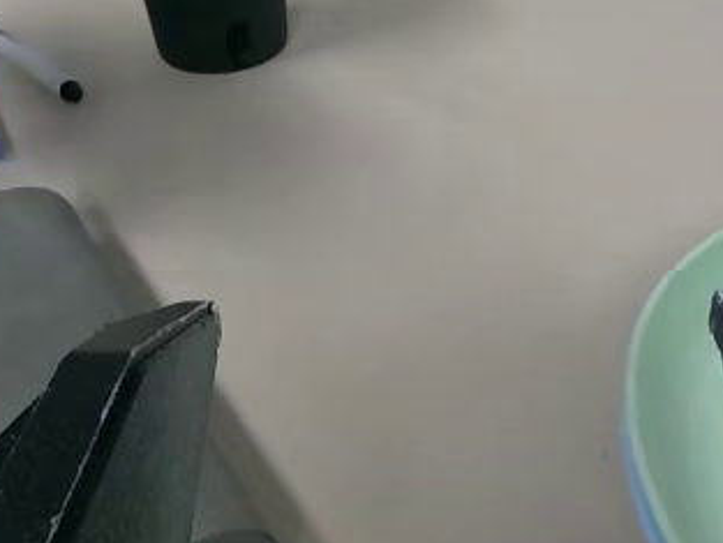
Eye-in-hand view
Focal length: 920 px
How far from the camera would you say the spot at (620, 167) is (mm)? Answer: roughly 305 mm
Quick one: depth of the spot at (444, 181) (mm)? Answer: roughly 306 mm
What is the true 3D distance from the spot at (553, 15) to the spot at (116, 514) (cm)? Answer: roughly 36.9 cm
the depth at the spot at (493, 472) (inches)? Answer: roughly 8.4 in
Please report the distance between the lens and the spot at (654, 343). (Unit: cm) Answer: roughly 20.3 cm
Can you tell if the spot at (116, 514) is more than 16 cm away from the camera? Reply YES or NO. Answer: NO
